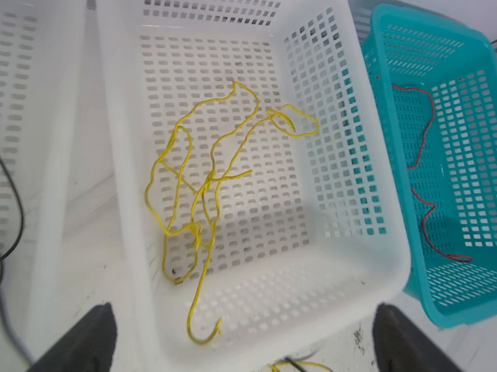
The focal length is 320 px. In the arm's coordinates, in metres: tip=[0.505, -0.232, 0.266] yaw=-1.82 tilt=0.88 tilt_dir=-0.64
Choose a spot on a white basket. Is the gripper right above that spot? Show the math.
White basket: pixel (222, 7)
Where the gripper would land: (157, 290)
Error right in the image ≈ 0.061 m
Error up in the image ≈ 0.279 m
Image right, in the arm's axes = (cos(yaw), sin(yaw)) = (cos(-1.82), sin(-1.82)) = (-0.247, -0.969)
Image up, in the arm's axes = (-sin(yaw), cos(yaw)) = (0.969, -0.247)
Move = error right × image right + error up × image up = 0.061 × (-0.247, -0.969) + 0.279 × (0.969, -0.247) = (0.255, -0.128) m
Target = tip + move = (0.505, -0.232) + (0.255, -0.128) = (0.760, -0.360) m
Length of the move = √(0.255² + (-0.128)²) = 0.285 m
Lined up (within 0.02 m)? 0.285 ≥ 0.02, so no
